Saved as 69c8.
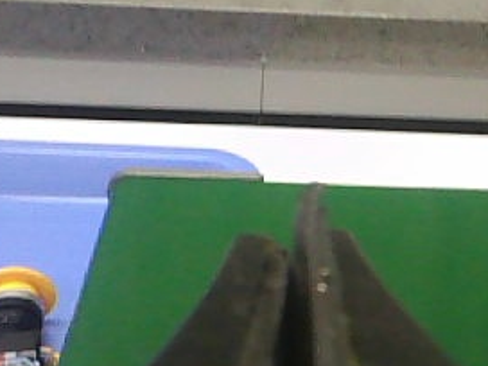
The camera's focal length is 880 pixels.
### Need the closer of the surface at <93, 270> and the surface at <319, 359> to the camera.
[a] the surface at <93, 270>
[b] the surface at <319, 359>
[b] the surface at <319, 359>

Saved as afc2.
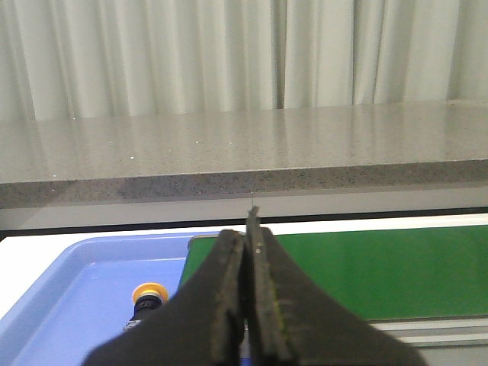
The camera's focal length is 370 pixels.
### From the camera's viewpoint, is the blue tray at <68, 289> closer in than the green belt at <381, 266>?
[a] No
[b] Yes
[a] No

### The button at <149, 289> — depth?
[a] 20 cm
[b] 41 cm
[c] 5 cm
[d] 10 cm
[b] 41 cm

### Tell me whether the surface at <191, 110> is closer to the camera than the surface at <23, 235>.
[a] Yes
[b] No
[b] No

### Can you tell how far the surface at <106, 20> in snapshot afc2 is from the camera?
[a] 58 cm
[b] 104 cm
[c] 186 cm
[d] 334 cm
[b] 104 cm

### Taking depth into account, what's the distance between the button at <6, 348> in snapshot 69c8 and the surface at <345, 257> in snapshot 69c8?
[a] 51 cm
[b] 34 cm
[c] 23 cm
[b] 34 cm

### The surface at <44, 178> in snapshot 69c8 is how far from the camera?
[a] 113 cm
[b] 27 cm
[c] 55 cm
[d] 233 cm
[c] 55 cm

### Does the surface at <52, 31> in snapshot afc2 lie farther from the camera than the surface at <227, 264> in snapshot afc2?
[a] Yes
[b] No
[a] Yes

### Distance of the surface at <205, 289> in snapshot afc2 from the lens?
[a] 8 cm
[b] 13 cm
[a] 8 cm

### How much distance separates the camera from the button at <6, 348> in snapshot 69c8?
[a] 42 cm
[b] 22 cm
[a] 42 cm

